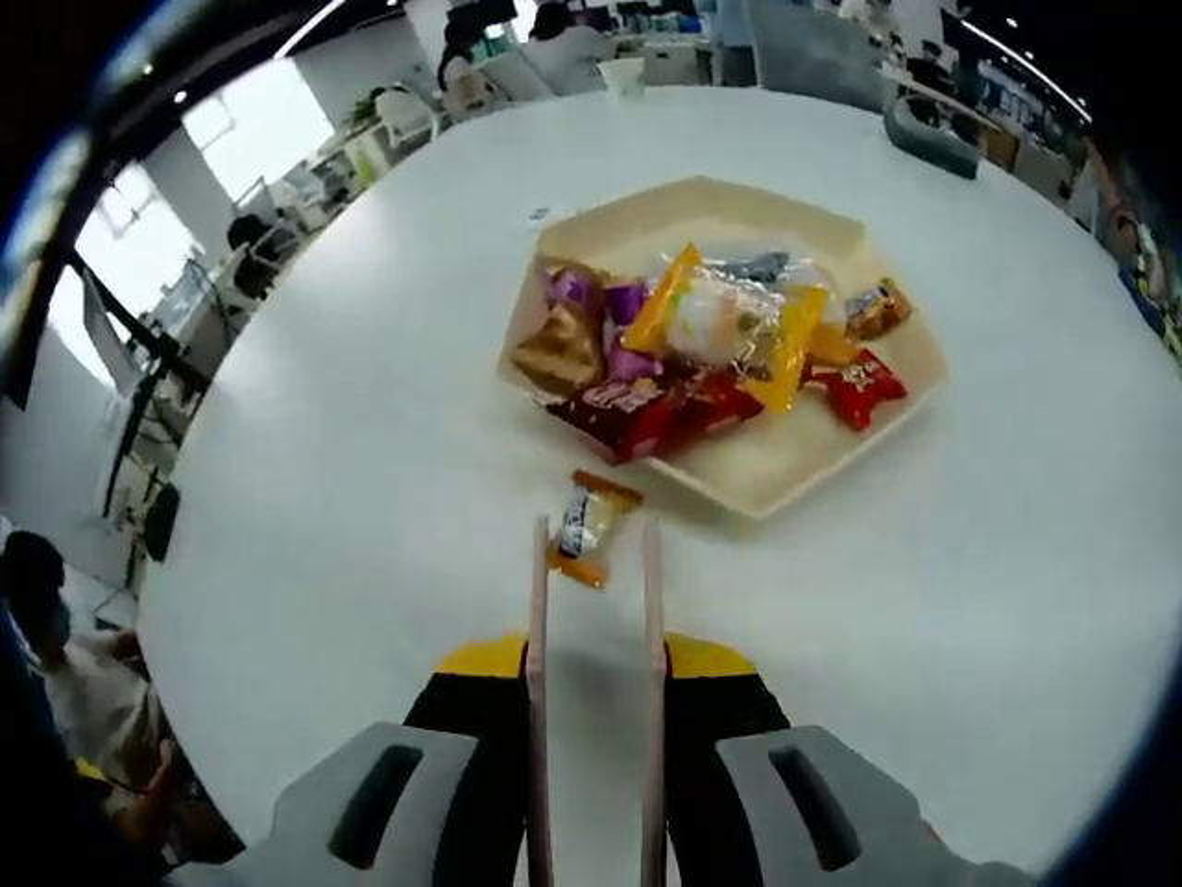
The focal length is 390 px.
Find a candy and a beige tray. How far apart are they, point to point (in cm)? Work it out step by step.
Candy: pixel (577, 553), depth: about 14.0 cm
Beige tray: pixel (752, 470), depth: about 14.3 cm
Gap across the image: about 7.4 cm
Depth gap = 14.3 - 14.0 = 0.3 cm
Total distance = sqrt(gap across the image^2 + depth gap^2) = sqrt(7.4^2 + 0.3^2) = 7.4 cm
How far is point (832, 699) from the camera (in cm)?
10.3
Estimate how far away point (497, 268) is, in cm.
24.8
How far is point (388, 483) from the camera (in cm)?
18.4
